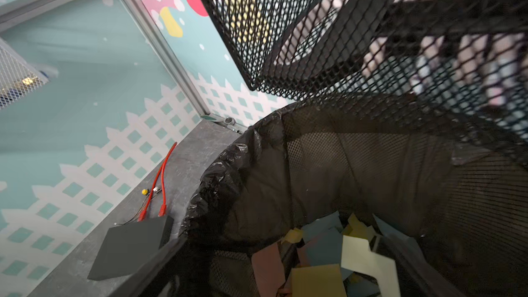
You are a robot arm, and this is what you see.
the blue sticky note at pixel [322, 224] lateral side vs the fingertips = Right.
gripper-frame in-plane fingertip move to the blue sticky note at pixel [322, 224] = 2.7 inches to the right, 8.4 inches down.
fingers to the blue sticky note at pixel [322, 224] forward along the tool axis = 8.2 inches.
